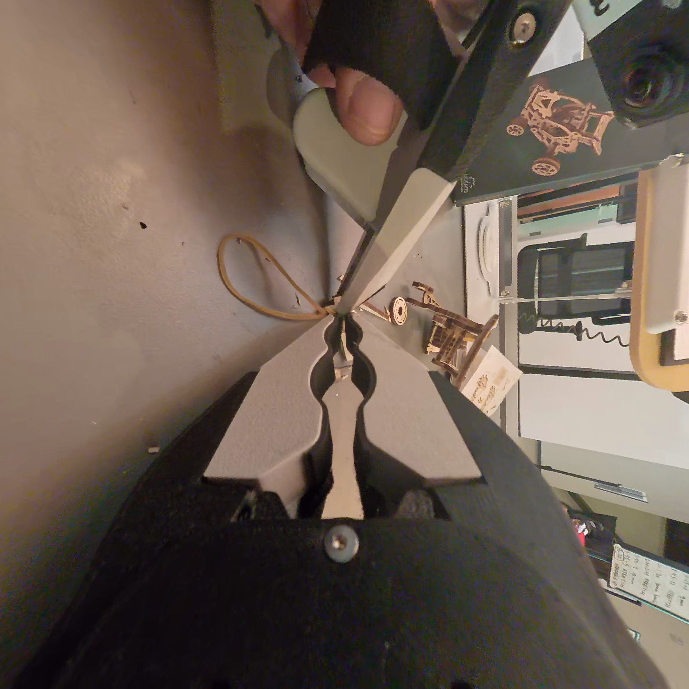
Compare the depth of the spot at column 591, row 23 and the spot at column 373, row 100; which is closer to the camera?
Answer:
the spot at column 373, row 100
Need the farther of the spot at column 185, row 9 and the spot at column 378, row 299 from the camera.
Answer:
the spot at column 378, row 299
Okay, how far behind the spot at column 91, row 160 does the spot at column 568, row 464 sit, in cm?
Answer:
about 463.0 centimetres
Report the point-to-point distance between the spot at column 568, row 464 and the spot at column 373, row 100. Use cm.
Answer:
about 623.3 centimetres
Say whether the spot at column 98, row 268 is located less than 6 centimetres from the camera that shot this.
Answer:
no
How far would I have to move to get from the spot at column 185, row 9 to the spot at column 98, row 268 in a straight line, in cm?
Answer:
about 9.8 centimetres
